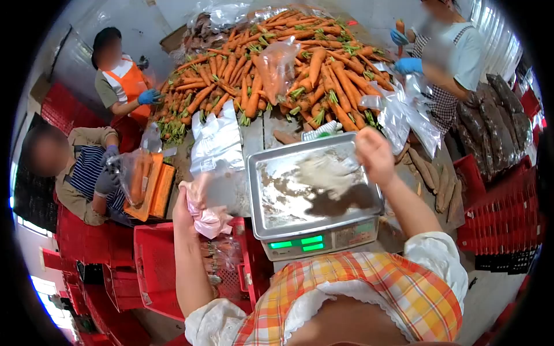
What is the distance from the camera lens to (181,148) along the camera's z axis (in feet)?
2.365

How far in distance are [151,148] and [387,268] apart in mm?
1064

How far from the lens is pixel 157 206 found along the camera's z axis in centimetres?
57.0

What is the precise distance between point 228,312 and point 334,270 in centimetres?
21.4

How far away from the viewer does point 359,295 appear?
181mm

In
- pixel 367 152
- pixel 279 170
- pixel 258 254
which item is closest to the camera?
pixel 367 152

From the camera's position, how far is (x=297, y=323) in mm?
171

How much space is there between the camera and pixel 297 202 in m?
0.451

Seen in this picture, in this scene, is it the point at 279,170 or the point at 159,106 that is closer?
the point at 279,170

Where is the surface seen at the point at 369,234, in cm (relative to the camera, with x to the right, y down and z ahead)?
(25.4, 17.7, 44.1)

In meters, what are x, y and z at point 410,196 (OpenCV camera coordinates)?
(0.242, 0.045, 0.263)

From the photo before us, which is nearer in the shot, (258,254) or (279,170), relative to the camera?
(279,170)

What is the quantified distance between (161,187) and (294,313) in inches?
26.11

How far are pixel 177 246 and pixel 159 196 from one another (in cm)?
40.9

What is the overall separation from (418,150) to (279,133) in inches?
22.24

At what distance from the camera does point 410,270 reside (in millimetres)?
174

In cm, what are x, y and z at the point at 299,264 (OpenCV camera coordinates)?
(4.0, 20.5, 35.4)

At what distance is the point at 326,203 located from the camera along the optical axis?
421 mm

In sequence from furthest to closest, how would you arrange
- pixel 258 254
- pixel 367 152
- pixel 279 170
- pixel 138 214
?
1. pixel 258 254
2. pixel 138 214
3. pixel 279 170
4. pixel 367 152

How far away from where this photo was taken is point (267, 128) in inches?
26.67

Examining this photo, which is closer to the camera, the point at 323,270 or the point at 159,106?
the point at 323,270

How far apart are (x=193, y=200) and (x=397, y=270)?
38.2 cm

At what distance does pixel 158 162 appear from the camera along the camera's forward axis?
0.596 m
